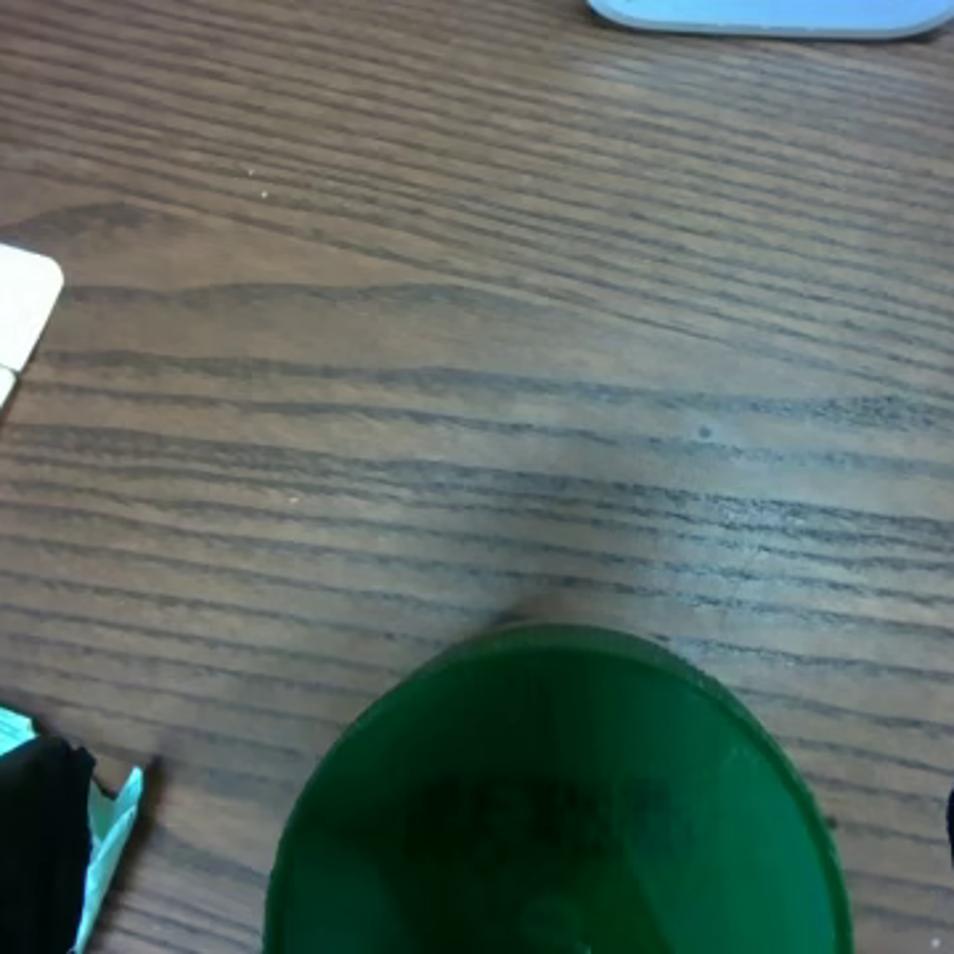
I'd like to know the vertical offset, gripper frame, from my fingers' line to the green lid. Report lengths in inches.
Down by 0.1 inches.
